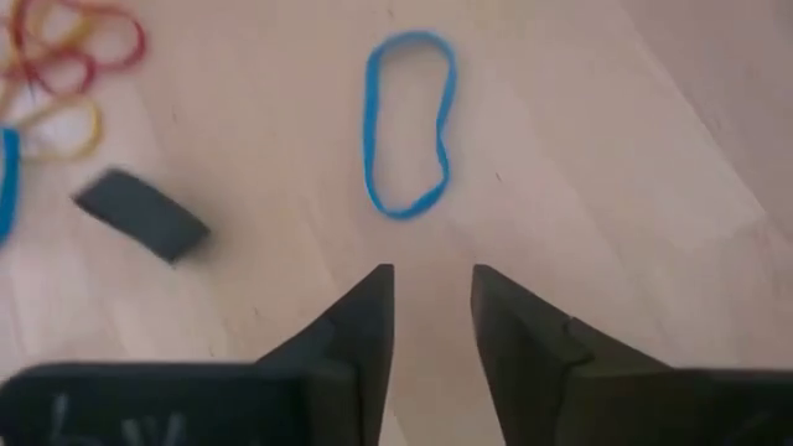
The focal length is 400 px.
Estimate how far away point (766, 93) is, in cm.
13.1
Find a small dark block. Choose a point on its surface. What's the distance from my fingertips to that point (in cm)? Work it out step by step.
Where the fingertips would meet: pixel (433, 290), depth ≈ 10.9 cm
Small dark block: pixel (119, 198), depth ≈ 15.2 cm
Ahead = object depth - fingertip depth = 15.2 - 10.9 = 4.3 cm
Right of the fingertips ≈ -11.5 cm
Down from the fingertips ≈ -2.7 cm
Total distance = √(ahead² + right² + down²) = √(4.3² + (-11.5)² + (-2.7)²) = 12.6 cm
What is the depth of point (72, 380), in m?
0.034
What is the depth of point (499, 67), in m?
0.149
